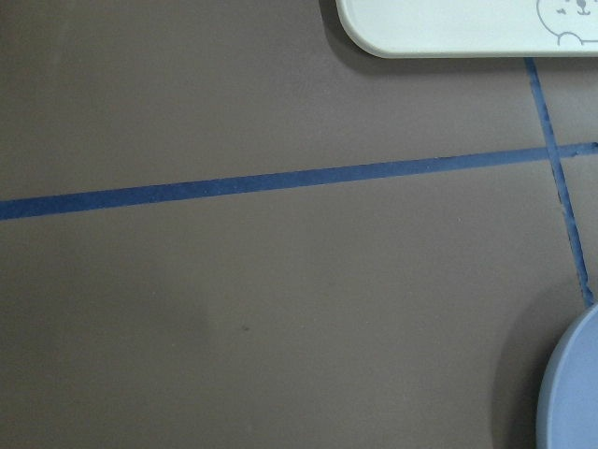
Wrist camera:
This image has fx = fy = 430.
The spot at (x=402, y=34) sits 297 millimeters from the camera.
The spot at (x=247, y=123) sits 262 millimeters from the camera.
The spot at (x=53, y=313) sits 217 millimeters from the camera.
